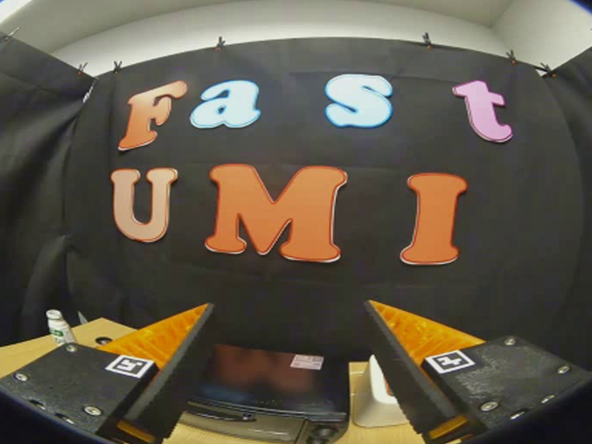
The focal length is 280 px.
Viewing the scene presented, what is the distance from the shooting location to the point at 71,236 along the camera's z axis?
100.4 cm

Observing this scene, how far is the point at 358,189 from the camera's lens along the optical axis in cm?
74.2

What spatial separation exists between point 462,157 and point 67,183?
62.20 inches

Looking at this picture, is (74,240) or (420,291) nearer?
(420,291)

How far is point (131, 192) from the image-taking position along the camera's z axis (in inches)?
35.59

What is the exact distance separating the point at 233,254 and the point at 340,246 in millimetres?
313

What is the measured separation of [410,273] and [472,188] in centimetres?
32.8

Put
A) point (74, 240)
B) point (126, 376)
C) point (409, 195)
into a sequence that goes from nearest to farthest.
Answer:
point (126, 376)
point (409, 195)
point (74, 240)

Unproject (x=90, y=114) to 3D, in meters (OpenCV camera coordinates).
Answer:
(-0.960, -0.563, 0.973)

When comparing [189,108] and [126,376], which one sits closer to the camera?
[126,376]

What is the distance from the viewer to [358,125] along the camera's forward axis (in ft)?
2.431

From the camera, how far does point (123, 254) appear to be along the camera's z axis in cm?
93.6

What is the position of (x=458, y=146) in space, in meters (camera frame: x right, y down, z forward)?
(0.466, -0.240, 0.688)

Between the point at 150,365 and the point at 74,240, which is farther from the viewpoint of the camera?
the point at 74,240

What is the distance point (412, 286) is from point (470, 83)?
0.745 metres

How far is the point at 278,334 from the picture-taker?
2.613ft

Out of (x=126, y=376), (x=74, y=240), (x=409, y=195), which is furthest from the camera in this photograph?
(x=74, y=240)

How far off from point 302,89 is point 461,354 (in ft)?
2.841

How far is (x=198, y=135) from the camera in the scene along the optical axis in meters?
0.838

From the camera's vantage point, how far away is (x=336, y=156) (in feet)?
2.470

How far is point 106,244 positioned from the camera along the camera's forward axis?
3.127 ft

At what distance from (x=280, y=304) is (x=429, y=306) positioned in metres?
0.431

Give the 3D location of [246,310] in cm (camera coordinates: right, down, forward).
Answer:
(-14.9, 30.9, 81.5)
